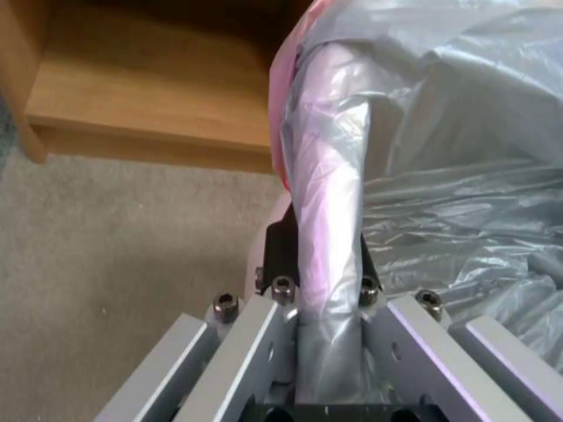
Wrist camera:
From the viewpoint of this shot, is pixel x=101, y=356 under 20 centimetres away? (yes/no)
No

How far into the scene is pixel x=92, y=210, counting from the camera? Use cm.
38.3 centimetres

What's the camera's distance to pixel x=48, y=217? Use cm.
36.1 centimetres

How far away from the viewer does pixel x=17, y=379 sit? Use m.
0.290 metres

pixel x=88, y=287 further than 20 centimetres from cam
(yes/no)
Yes

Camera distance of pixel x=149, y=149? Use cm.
41.8 centimetres

